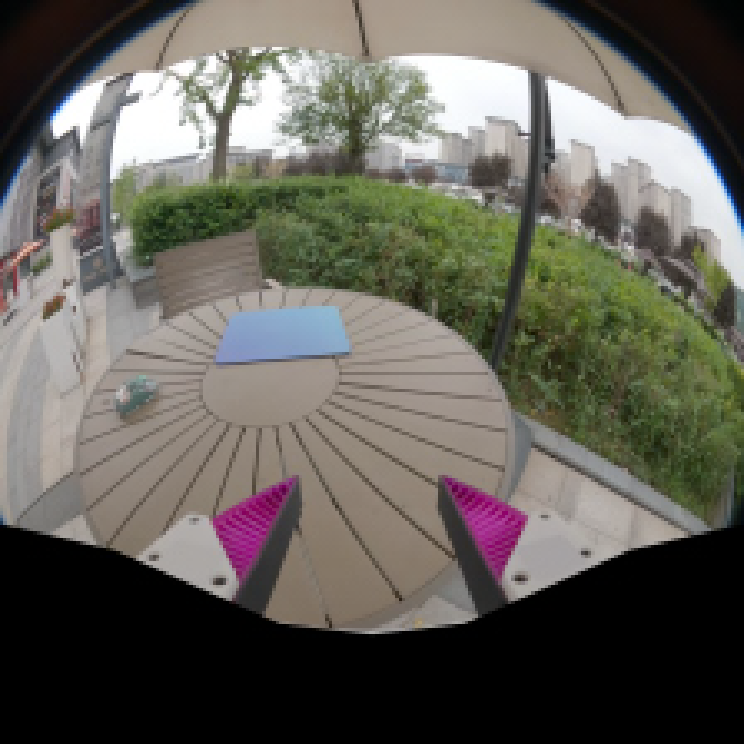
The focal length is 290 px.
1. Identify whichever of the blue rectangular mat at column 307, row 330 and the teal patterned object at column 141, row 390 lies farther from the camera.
The blue rectangular mat.
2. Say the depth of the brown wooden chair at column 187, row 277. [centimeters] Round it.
97 cm.
